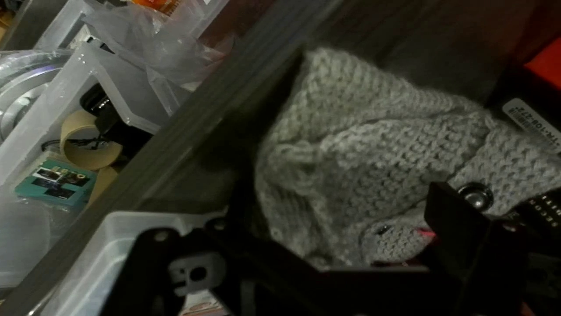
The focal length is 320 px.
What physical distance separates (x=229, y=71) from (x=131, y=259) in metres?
0.08

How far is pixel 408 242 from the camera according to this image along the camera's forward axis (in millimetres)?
227

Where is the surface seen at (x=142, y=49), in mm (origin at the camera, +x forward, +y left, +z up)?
(276, 118, 93)

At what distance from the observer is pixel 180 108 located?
144mm

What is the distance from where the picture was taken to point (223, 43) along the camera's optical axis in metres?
0.32

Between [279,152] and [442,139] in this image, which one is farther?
[442,139]

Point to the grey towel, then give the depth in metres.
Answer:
(372, 144), 0.153 metres

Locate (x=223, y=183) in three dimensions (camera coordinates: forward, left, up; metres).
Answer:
(0.160, 0.028, -0.013)

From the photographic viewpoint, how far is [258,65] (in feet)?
0.40

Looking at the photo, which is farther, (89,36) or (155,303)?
(89,36)

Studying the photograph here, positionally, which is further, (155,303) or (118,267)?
(118,267)

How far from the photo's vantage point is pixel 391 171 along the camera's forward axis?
17.3 centimetres

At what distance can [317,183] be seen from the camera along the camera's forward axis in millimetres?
134

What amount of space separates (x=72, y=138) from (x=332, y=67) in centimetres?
35.3

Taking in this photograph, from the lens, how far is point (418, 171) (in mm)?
170

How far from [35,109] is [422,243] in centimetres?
39.0

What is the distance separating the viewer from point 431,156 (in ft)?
0.56

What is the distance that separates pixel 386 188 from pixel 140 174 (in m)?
0.12
